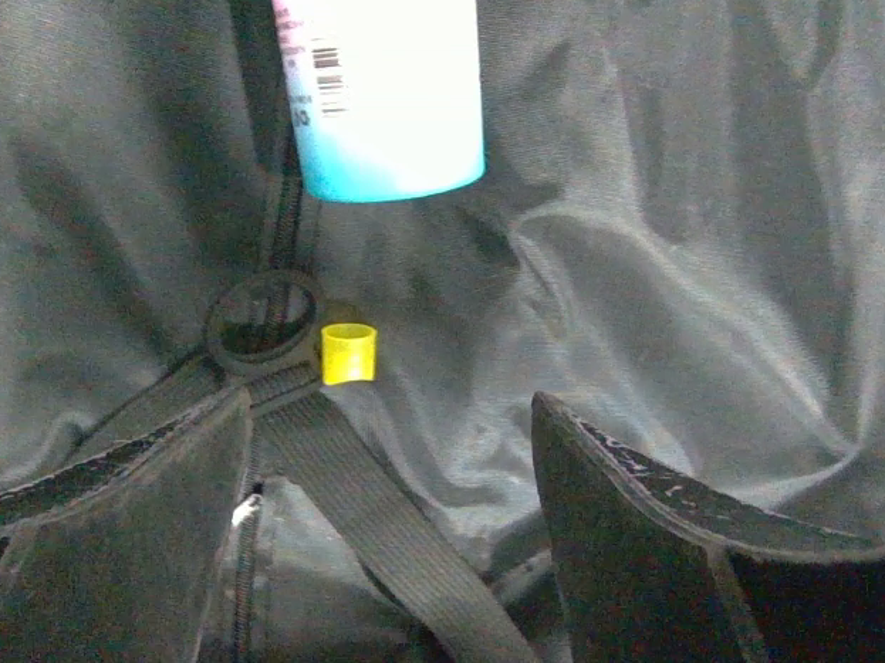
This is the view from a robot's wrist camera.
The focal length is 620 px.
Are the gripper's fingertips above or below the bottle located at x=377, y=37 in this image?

below

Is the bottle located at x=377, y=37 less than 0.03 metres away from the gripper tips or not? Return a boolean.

false

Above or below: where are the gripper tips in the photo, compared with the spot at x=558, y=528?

above

